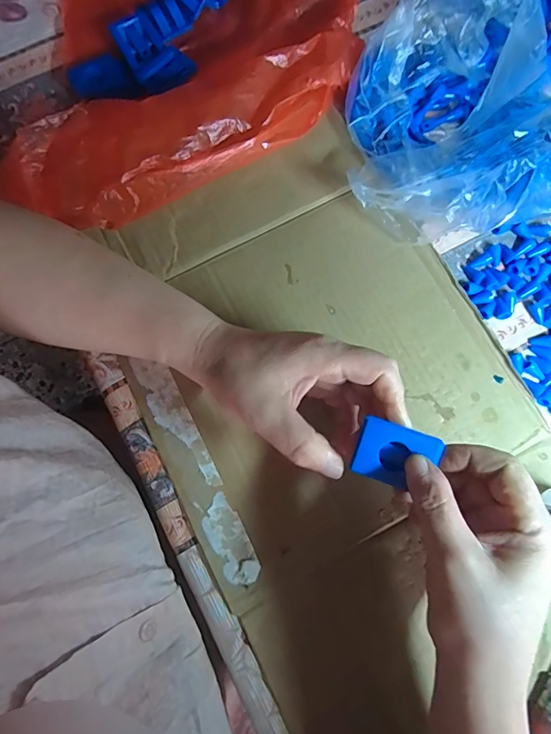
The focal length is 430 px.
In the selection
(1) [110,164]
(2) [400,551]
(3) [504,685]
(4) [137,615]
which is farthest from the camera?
(1) [110,164]

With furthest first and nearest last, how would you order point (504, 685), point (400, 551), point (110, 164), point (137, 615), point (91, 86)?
point (91, 86) > point (110, 164) > point (400, 551) > point (137, 615) > point (504, 685)

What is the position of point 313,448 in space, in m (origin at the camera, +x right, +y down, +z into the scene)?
(0.021, 0.044, 0.231)

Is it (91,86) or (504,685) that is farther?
(91,86)

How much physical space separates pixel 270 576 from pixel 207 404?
122 mm

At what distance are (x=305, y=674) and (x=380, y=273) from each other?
0.275 m

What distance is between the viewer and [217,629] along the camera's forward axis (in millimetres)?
282

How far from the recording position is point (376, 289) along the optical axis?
325mm

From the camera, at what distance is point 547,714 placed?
253 millimetres

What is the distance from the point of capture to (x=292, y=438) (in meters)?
0.229

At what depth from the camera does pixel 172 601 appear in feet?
0.875

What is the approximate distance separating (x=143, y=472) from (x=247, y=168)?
0.249 metres

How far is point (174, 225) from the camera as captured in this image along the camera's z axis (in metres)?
0.338

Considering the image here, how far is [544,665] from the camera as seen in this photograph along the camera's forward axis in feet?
0.879

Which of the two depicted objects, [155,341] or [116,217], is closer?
[155,341]

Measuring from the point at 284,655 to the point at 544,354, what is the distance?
27.2 cm

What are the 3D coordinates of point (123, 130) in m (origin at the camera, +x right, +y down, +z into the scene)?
(-0.113, -0.177, 0.318)

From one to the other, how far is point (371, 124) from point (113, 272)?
23.4 centimetres

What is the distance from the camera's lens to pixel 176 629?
0.264 metres

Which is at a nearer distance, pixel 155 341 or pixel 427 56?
pixel 155 341

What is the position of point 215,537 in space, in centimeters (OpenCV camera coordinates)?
(-4.0, 11.3, 28.9)

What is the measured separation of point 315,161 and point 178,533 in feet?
0.992

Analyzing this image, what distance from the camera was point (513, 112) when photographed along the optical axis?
0.340 m
